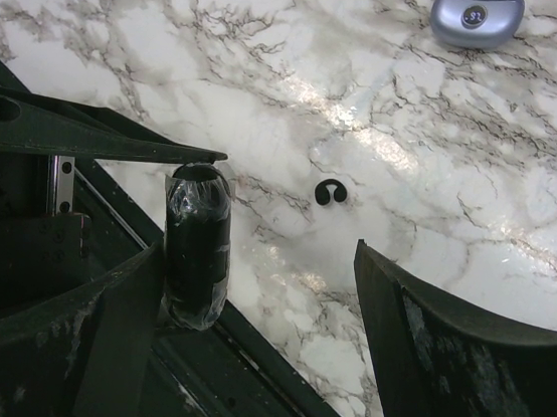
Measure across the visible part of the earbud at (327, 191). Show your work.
Physical size ≈ 2.5 cm
Edge pixels: (315, 194), (345, 188)
Apparent size = √((345 - 315)² + (194 - 188)²) = 31 px
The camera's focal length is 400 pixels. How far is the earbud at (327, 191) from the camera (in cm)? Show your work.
Depth = focal length × physical size / apparent size = 400 × 2.5 / 31 = 32.3 cm
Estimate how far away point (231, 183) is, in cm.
37.4
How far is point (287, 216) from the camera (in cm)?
35.2
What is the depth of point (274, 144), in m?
0.362
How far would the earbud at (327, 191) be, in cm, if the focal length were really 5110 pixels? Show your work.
Depth = focal length × physical size / apparent size = 5110 × 2.5 / 31 = 412.1 cm
